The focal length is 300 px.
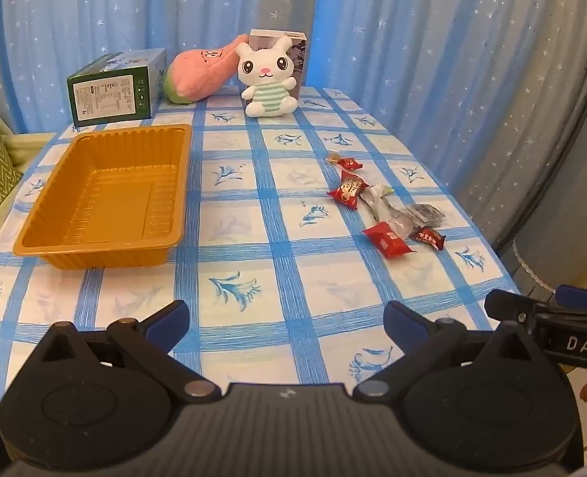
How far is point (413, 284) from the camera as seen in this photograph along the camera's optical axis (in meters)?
0.360

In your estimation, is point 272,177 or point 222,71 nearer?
point 272,177

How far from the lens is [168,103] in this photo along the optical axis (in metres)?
0.645

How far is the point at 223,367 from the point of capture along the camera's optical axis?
0.849ft

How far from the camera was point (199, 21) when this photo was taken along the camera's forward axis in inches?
27.98

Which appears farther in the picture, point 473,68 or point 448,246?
point 473,68

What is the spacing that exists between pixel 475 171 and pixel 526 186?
0.260m

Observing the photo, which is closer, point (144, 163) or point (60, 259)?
point (60, 259)

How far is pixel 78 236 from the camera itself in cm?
33.1

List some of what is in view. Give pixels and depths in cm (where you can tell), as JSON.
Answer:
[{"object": "green box", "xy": [114, 89], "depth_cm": 50.1}, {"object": "orange plastic tray", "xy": [163, 234]}, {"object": "pink plush", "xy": [199, 73], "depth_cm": 58.8}, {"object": "white rabbit plush", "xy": [267, 79], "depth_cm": 57.1}, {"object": "grey box", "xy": [295, 59], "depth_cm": 61.2}, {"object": "clear wrapper", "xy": [379, 202]}]

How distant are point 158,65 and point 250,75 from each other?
9.81 inches

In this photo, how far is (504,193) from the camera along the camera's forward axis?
1.084 m

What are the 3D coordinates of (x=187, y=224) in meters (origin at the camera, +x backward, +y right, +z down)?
(-0.381, -0.141, -0.018)

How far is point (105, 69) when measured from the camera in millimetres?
479

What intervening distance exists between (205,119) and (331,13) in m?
0.543

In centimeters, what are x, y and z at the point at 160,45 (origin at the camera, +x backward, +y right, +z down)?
(-76.5, -43.9, -64.0)

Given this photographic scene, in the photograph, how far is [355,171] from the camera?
20.75 inches

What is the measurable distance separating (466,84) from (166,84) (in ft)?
3.193
